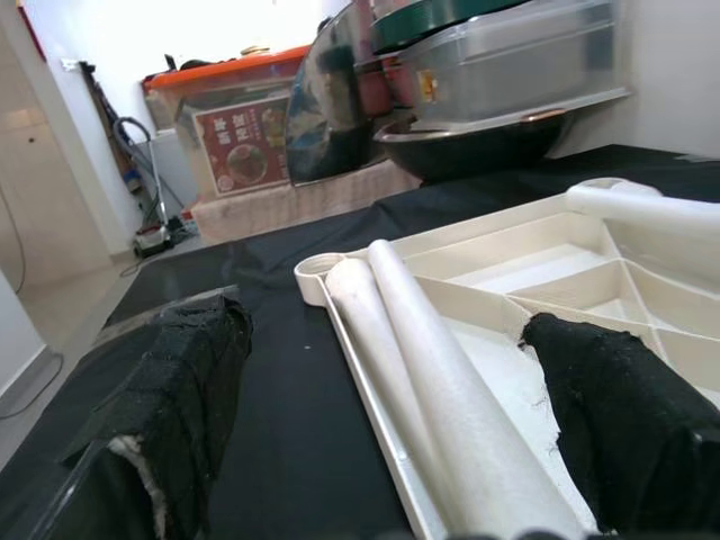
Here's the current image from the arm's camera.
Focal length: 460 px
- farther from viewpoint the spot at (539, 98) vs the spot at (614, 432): spot at (539, 98)
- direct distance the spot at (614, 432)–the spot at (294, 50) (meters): 1.027
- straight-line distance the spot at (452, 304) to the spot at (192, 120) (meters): 0.823
